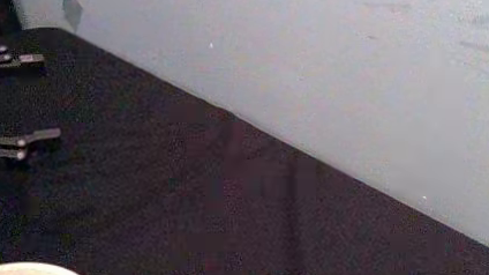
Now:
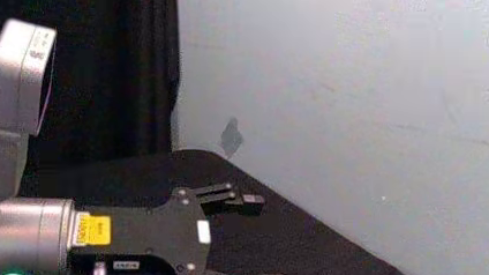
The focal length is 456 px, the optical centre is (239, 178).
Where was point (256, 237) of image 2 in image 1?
[96, 106]
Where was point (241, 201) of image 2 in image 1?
[18, 63]
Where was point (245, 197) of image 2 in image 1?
[22, 57]
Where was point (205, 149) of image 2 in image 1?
[51, 26]
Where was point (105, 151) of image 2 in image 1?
out of view
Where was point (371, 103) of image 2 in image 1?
out of view
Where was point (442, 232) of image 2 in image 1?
[262, 70]
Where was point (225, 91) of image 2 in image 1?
out of view
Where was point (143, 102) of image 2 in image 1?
out of view
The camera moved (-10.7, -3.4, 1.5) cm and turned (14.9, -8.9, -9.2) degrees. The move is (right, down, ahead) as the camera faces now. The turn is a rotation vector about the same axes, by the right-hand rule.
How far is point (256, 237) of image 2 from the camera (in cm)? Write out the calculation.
Match in image 1: (96, 106)
Lens distortion: small
Corrected for the turn = (96, 106) rotated by (-14.9, 8.9, 9.2) degrees = (175, 210)
Shift in x = 175 - 256 = -81 px
Pixels from centre = 175 - 239 = -64 px
Depth = (focal length * move right - pixels from centre * move ahead) / shift = (456 * (-10.7) - (-64) * 1.5) / (-81) = (-4879.2 - (-96)) / (-81) = -4783.2 / (-81) = 59.1 cm
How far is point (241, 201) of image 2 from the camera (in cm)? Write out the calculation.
Match in image 1: (18, 63)
Lens distortion: small
Corrected for the turn = (18, 63) rotated by (-14.9, 8.9, 9.2) degrees = (116, 161)
Shift in x = 116 - 241 = -125 px
Pixels from centre = 116 - 239 = -123 px
Depth = (focal length * move right - pixels from centre * move ahead) / shift = (456 * (-10.7) - (-123) * 1.5) / (-125) = (-4879.2 - (-184.5)) / (-125) = -4694.7 / (-125) = 37.6 cm
